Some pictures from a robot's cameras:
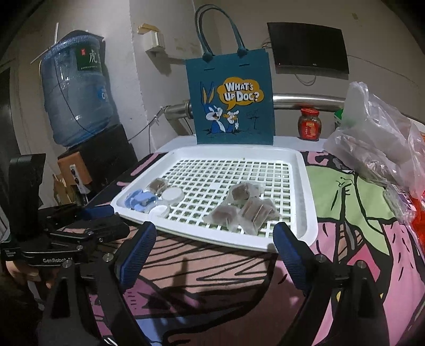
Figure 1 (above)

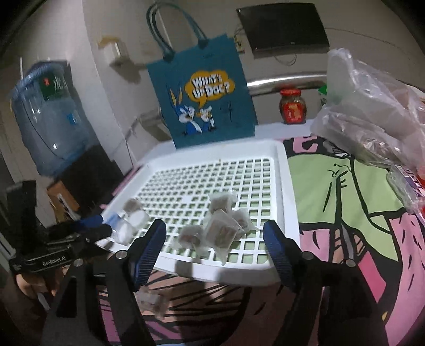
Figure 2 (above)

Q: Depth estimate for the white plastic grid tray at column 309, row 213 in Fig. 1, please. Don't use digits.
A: One hundred sixty-nine millimetres
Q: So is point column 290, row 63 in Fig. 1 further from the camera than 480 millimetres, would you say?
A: Yes
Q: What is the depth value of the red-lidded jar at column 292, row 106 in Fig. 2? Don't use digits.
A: Three hundred eighty-six millimetres
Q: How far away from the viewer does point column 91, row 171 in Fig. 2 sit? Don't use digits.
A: Four hundred forty-eight millimetres
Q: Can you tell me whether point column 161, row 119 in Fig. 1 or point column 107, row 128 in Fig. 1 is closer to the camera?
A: Point column 107, row 128 in Fig. 1
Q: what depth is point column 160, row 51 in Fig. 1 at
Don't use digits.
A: Four hundred ninety-six millimetres
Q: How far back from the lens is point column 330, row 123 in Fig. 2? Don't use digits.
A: Two hundred fifty-four millimetres
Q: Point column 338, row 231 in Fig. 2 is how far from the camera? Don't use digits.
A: One hundred forty millimetres
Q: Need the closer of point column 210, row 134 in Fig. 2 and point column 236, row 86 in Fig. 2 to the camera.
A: Point column 236, row 86 in Fig. 2
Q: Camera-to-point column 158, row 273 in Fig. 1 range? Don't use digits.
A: One hundred sixty-eight millimetres
